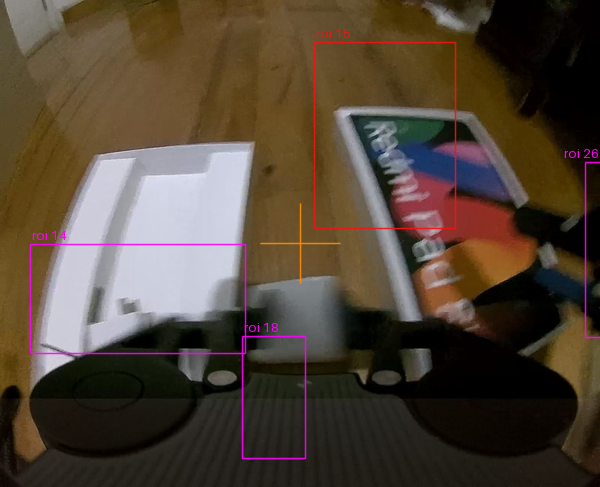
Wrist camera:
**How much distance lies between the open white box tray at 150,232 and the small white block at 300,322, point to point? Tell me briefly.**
roughly 6.6 in

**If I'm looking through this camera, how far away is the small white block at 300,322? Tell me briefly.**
Its depth is about 5.2 in.

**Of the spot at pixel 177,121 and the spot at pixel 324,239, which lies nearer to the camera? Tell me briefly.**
It's the spot at pixel 324,239.

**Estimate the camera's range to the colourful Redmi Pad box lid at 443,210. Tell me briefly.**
The colourful Redmi Pad box lid at 443,210 sits about 8.1 in away.

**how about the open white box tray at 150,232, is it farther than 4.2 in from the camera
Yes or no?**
yes

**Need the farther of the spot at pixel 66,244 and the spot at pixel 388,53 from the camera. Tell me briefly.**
Probably the spot at pixel 388,53.

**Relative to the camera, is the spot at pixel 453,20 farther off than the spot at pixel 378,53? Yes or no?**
yes

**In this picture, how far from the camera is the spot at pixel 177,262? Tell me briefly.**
Around 8.4 in.

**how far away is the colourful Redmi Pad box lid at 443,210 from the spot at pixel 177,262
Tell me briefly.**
It's about 8.6 in.

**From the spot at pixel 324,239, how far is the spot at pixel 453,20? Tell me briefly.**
The distance is about 38.3 in.

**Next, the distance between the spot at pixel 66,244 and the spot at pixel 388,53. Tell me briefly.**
I'd say 22.0 in.

